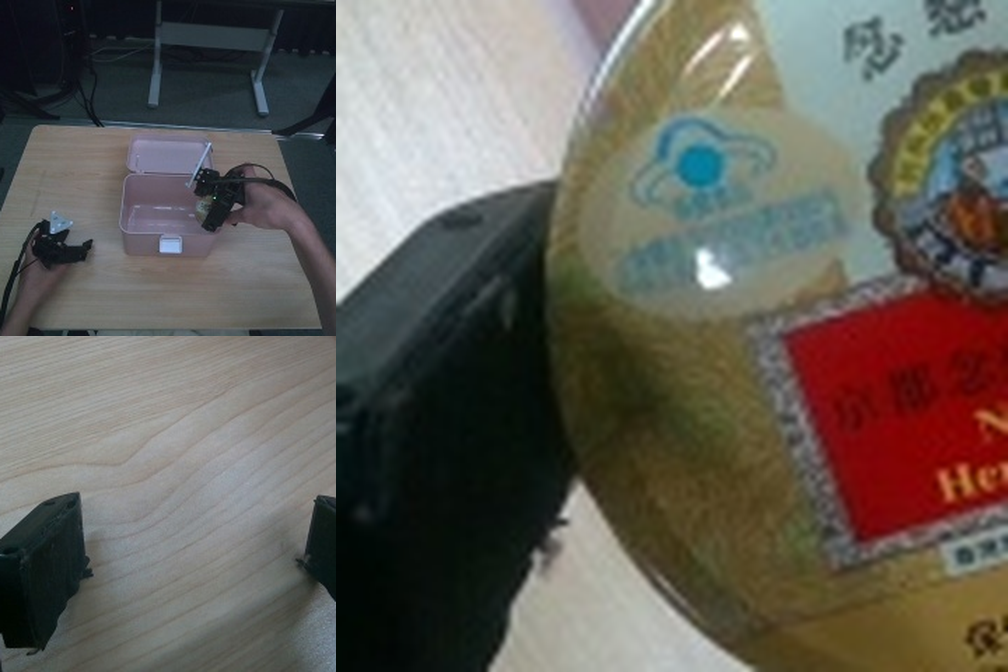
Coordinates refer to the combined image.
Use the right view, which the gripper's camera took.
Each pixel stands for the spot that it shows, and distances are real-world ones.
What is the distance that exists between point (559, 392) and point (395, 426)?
0.70 inches

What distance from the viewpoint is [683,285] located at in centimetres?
8.3

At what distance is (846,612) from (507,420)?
0.027m

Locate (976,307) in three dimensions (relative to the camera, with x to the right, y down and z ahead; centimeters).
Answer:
(2.0, -0.2, 7.9)

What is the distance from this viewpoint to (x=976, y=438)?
8.3 centimetres

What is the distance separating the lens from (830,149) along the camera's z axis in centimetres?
7.8

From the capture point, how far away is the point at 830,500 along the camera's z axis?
0.283 ft

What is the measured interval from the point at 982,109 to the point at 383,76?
210 millimetres

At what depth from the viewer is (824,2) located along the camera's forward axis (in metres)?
0.074

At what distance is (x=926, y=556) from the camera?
8.6cm

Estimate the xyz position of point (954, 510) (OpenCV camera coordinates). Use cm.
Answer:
(2.0, 1.2, 8.5)

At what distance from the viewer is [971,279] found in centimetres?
7.9

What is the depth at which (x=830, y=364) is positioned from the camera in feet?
0.271

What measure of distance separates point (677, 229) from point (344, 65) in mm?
202

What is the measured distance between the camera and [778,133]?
0.078m

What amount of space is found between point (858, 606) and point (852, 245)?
0.088ft

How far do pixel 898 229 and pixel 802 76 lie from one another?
0.012 metres

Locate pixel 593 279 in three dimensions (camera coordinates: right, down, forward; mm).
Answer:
(-5, -4, 85)
